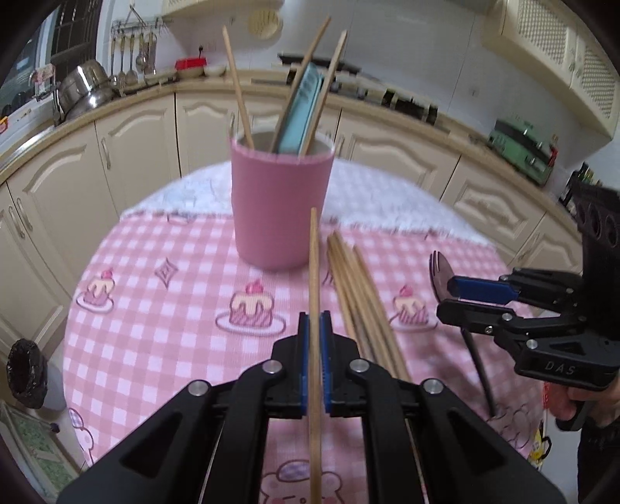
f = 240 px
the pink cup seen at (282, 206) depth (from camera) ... 16.8 centimetres.
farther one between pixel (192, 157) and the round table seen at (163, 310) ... Pixel (192, 157).
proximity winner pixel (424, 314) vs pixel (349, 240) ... Pixel (424, 314).
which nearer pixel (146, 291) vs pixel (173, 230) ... Pixel (146, 291).
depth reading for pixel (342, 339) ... 9.8 centimetres.
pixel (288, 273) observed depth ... 21.9 centimetres.
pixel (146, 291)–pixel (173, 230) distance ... 8.3 centimetres.
